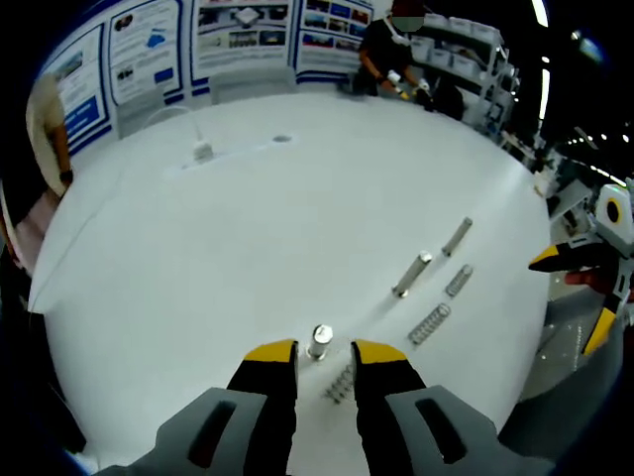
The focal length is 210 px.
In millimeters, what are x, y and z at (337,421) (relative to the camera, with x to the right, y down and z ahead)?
(13, 136, 117)

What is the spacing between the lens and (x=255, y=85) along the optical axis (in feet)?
2.43

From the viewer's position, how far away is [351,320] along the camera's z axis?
0.578ft

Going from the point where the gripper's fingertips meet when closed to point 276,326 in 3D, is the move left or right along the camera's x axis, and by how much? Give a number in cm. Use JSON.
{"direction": "left", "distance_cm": 4.0}

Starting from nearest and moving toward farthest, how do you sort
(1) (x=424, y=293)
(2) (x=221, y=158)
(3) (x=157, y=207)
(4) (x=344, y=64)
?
(1) (x=424, y=293) < (3) (x=157, y=207) < (2) (x=221, y=158) < (4) (x=344, y=64)

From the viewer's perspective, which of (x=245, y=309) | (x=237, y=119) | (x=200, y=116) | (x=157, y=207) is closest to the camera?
(x=245, y=309)

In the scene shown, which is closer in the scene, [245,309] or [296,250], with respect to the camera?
[245,309]

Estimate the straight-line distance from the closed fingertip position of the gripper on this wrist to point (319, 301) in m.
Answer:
0.07

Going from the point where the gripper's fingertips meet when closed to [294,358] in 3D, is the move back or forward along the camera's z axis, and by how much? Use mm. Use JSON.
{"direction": "back", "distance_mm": 29}

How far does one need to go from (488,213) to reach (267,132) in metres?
0.52

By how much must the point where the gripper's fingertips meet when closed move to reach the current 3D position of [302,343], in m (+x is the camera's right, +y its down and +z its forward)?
(-0.018, 0.024, 0.043)

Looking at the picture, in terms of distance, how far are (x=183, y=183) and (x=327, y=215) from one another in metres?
0.24

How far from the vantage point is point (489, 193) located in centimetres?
39.1

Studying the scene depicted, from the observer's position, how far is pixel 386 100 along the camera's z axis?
40.62 inches

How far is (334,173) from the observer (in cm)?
33.2

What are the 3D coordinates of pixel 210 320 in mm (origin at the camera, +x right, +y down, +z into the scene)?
(-97, 69, 160)

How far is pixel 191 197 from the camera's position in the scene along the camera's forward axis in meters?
0.26

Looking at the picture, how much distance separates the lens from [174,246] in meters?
0.20

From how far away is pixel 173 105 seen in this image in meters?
1.22

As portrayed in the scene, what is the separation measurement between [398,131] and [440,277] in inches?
21.11

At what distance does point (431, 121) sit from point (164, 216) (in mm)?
1154

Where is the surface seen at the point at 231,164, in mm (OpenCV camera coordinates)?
(-157, -139, 329)

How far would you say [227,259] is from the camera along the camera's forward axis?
204 millimetres

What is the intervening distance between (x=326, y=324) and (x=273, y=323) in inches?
1.77

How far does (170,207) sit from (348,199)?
0.848ft

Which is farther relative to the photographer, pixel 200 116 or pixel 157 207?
pixel 200 116

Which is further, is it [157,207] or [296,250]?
[157,207]
